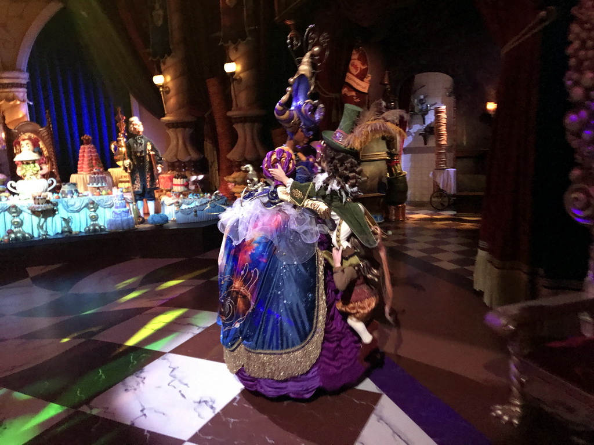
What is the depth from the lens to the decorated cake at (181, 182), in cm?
632.4
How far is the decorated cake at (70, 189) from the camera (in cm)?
536.3
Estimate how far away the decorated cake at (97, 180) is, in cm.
580.1
